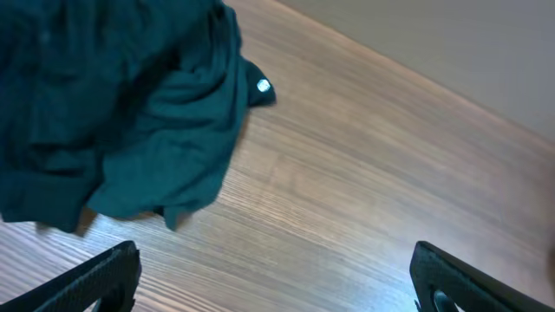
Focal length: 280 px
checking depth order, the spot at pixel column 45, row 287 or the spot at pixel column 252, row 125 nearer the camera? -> the spot at pixel column 45, row 287
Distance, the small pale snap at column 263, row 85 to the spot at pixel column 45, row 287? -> 40.3 centimeters
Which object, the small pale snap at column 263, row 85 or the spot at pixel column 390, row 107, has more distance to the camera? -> the spot at pixel column 390, row 107
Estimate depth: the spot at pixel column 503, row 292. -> 6.1 centimeters
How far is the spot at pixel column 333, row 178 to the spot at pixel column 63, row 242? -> 36.9 centimeters
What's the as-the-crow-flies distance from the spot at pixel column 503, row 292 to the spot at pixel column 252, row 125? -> 39.6 centimeters
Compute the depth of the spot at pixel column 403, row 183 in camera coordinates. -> 47.4 centimeters
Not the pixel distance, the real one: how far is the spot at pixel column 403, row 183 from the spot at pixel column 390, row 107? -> 14.1 centimeters
